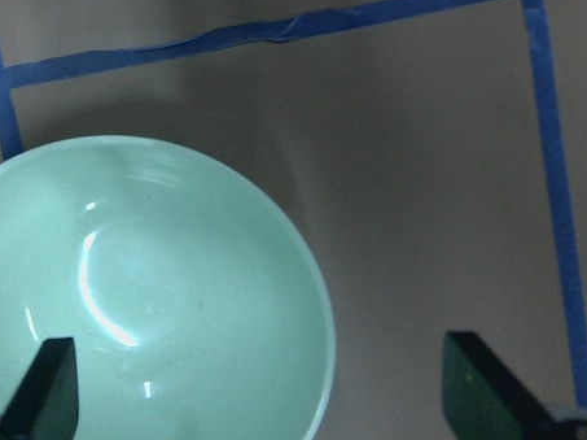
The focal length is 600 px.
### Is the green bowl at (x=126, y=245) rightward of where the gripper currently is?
No.

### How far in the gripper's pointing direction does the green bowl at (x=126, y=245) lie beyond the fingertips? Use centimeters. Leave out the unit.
10.1

